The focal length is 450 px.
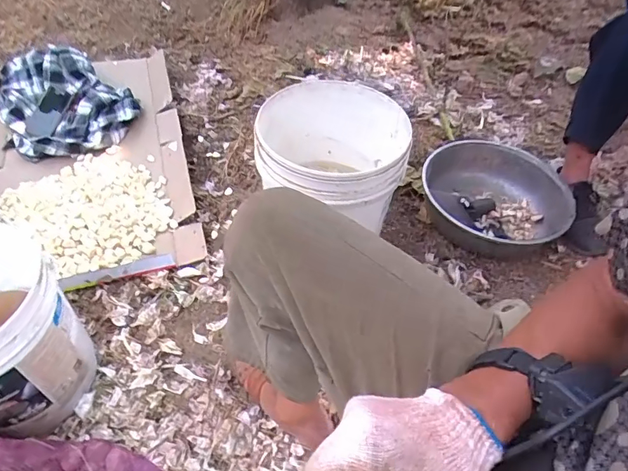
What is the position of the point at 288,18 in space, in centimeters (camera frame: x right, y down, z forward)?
(-12.4, -104.6, 216.0)

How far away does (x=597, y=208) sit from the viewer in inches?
49.56

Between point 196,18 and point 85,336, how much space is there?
1717 millimetres

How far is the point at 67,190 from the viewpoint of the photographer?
1.138 meters

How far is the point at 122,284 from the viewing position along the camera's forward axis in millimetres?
1019

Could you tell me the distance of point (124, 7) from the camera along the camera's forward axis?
2.101 m

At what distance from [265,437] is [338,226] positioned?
516mm

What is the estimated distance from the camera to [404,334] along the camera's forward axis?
43.7 centimetres

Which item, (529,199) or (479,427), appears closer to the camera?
(479,427)

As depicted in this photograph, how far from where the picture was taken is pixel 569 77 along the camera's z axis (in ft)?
6.587

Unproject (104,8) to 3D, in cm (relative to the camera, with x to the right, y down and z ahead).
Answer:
(-98.9, -107.1, 208.1)

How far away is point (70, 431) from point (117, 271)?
13.81 inches

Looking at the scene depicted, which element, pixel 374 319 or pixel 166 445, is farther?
pixel 166 445

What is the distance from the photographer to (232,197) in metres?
1.270

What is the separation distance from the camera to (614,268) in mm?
388

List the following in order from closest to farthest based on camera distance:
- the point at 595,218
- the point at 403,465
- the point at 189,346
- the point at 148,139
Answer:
the point at 403,465 → the point at 189,346 → the point at 595,218 → the point at 148,139

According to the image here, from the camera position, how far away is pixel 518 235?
121.2cm

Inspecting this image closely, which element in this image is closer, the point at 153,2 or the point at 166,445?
the point at 166,445

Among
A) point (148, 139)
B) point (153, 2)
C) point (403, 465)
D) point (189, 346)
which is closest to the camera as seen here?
point (403, 465)

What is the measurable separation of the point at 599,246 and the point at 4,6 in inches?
102.54

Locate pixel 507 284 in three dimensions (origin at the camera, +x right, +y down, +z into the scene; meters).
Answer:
(0.470, 0.120, 1.107)

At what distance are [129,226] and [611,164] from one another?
137.5 cm

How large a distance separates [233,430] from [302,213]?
20.84 inches
